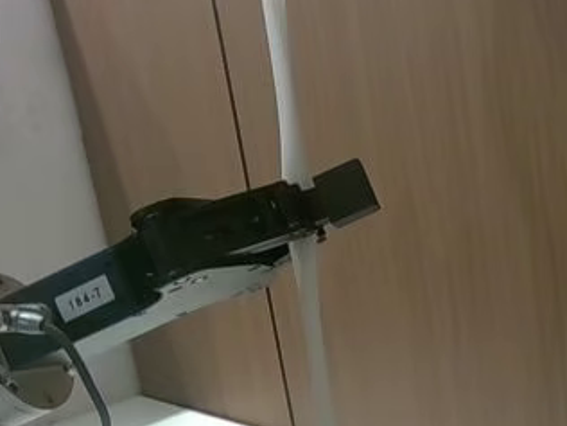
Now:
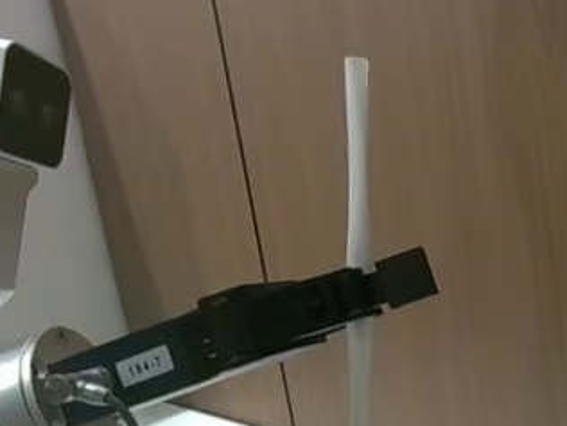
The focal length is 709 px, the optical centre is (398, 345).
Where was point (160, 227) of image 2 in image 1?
hidden
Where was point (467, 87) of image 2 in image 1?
[467, 86]
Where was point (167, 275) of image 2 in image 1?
hidden
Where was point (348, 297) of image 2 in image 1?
moved
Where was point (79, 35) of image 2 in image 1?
[78, 34]
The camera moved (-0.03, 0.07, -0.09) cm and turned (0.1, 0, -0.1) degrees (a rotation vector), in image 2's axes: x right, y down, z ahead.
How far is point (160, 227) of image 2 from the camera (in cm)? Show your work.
Match in image 1: hidden, so can't triangulate
Depth by eye: about 73.6 cm
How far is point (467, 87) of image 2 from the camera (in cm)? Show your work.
Match in image 1: (467, 86)
Lens distortion: small
With the camera's turn undone = (467, 86) rotated by (-0.1, 0, 0.1) degrees = (467, 88)
Disparity in y = 88 - 87 = 1 px, too small to triangulate
Depth by eye: about 40.8 cm
